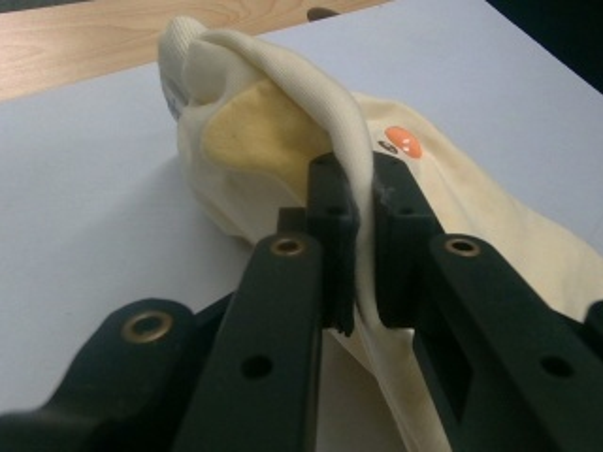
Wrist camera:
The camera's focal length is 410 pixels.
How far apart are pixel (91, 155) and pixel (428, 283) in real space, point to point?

20.9 centimeters

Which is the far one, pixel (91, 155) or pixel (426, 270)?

Pixel (91, 155)

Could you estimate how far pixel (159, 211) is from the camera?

22.0 centimeters

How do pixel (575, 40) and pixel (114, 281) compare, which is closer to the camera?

Pixel (114, 281)

